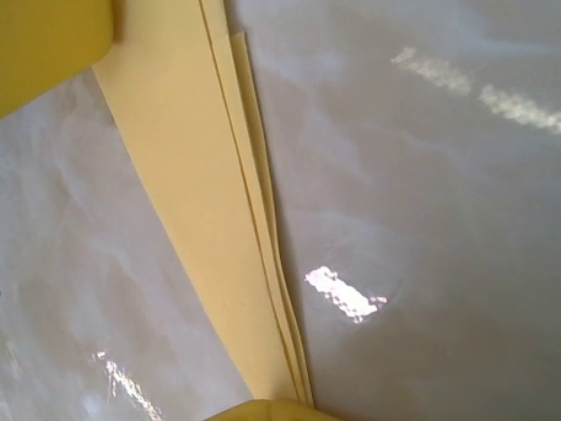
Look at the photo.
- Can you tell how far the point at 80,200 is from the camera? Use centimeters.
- 13.0 centimetres.
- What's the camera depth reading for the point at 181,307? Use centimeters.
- 10.6 centimetres.
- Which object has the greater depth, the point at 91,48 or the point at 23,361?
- The point at 23,361.
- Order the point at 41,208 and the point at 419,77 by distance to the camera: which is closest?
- The point at 419,77.
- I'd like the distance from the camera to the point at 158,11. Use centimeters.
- 9.4 centimetres.
